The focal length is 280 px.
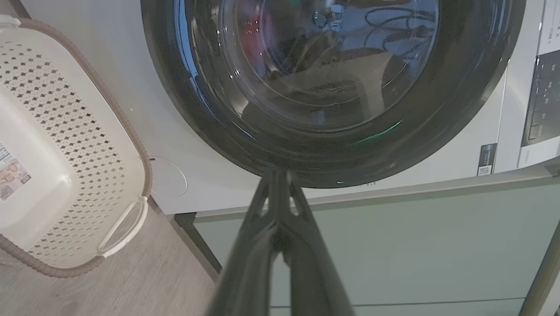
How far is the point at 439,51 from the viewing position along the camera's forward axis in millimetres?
377

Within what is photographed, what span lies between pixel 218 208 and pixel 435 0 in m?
0.560

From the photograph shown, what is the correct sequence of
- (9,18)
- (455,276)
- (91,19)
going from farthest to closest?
(455,276), (91,19), (9,18)

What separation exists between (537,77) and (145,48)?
59.7 centimetres

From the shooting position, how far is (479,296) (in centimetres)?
68.2

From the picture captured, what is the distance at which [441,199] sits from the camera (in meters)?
0.531

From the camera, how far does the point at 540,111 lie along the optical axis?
41.0 centimetres

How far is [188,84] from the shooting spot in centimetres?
43.6

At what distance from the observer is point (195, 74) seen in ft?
1.404

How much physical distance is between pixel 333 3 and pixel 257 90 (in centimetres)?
17.7

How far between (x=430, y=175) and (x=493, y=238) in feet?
0.752

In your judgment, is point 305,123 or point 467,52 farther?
point 305,123

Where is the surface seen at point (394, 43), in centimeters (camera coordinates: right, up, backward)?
(16.4, 16.4, -39.1)

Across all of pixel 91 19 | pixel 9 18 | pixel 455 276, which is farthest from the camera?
pixel 455 276

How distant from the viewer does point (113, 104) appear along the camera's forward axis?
0.452m

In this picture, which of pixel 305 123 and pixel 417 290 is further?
pixel 417 290

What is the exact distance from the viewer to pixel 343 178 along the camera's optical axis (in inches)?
19.08

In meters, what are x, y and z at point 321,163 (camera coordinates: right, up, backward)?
(0.072, -0.010, -0.484)

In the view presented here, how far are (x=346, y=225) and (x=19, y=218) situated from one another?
57.4 cm

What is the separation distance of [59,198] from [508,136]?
75.2cm

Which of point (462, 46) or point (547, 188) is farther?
point (547, 188)

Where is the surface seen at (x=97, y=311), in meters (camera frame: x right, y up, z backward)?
(-0.347, -0.292, -0.539)

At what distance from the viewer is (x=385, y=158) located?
1.488 feet
